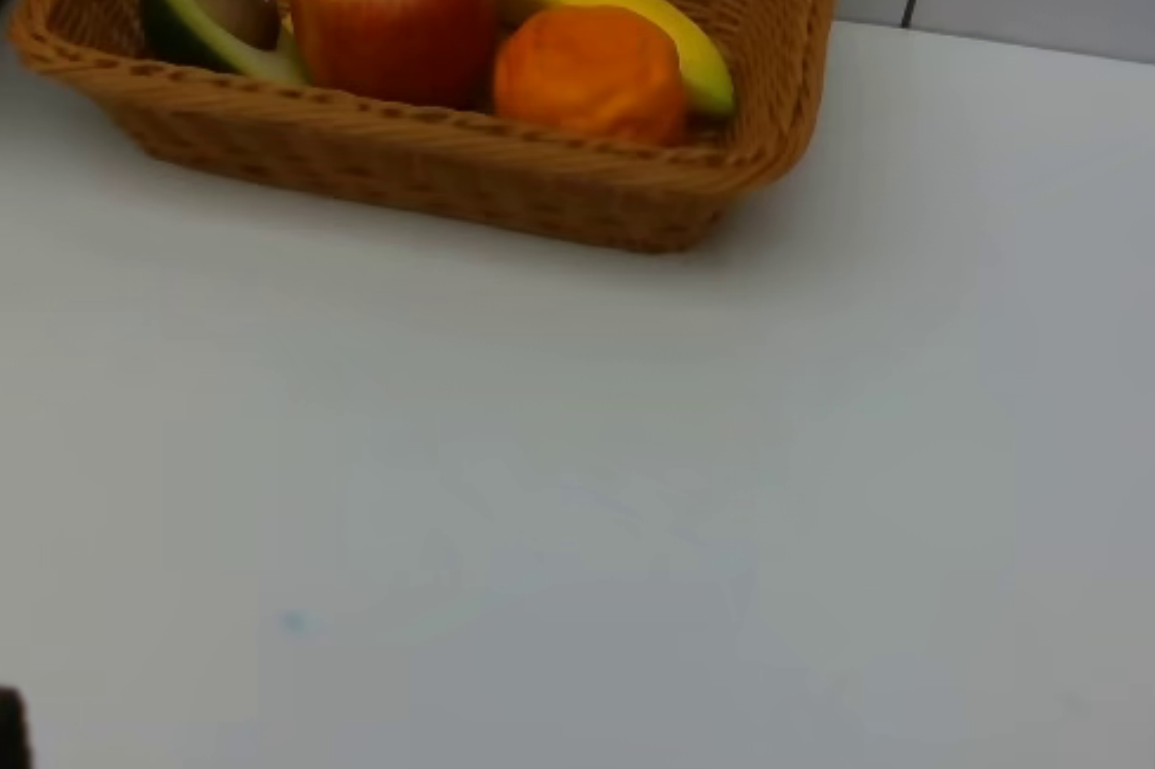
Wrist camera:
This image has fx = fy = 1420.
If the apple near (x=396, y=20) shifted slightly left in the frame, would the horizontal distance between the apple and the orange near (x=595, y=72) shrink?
no
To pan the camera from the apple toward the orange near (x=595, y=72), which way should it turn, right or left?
right
